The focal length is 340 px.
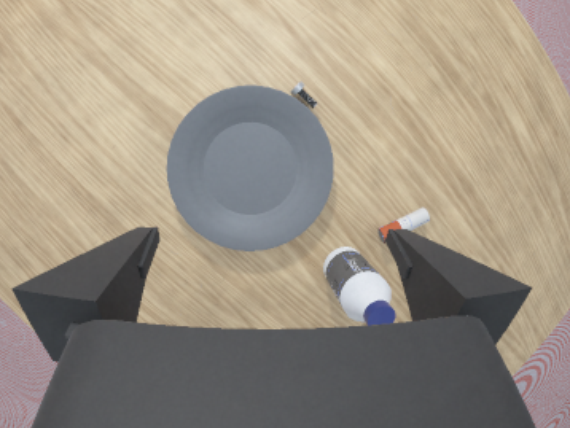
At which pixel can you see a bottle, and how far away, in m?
[359,287], 0.347 m

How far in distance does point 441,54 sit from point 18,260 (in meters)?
0.669

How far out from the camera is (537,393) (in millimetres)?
1819

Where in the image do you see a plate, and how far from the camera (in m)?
[250, 167], 0.401 m

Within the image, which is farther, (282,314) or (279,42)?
(282,314)

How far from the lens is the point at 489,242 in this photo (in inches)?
18.86

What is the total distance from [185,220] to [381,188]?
0.814 feet

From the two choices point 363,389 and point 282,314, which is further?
point 282,314

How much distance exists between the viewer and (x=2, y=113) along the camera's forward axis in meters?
0.340

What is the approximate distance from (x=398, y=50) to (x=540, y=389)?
2.697 meters

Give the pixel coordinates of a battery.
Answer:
[406,223]

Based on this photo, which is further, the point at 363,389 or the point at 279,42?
the point at 279,42

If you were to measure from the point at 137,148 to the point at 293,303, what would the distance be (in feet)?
0.933

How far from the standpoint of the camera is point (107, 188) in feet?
1.270

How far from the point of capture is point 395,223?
43.1 centimetres

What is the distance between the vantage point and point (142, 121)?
0.374m

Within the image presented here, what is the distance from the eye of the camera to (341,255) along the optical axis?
42.2cm

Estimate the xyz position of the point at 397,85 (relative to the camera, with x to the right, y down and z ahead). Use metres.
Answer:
(0.147, -0.161, 0.403)

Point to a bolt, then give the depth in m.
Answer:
(303, 94), 0.379 m

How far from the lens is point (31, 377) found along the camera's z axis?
129.3 centimetres

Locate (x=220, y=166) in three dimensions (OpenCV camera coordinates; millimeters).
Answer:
(-76, -56, 396)
